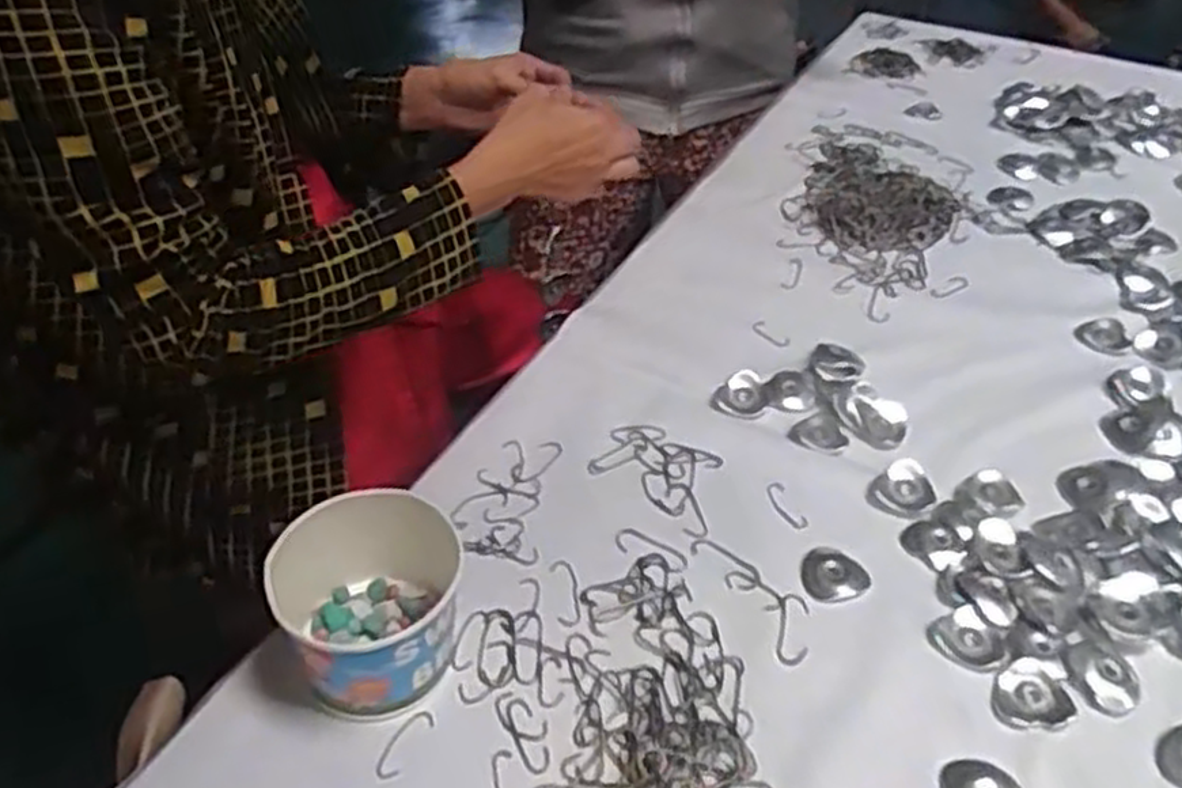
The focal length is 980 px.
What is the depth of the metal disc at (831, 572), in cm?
56.2
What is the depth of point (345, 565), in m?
0.467
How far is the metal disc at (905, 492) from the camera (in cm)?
60.6
